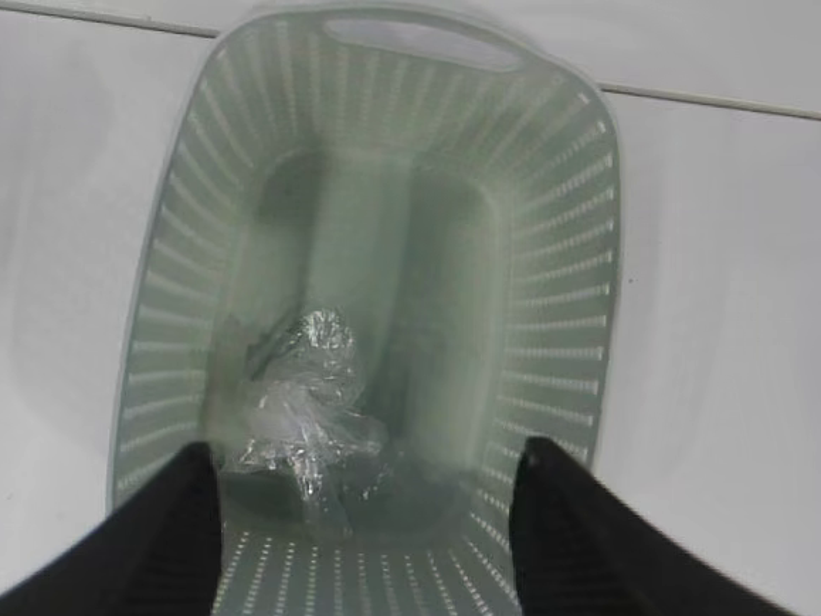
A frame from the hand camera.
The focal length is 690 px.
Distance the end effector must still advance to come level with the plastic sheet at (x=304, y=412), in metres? around 0.135 metres
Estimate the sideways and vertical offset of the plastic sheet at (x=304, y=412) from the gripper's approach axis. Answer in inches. left by 0.8 inches, then down by 3.0 inches
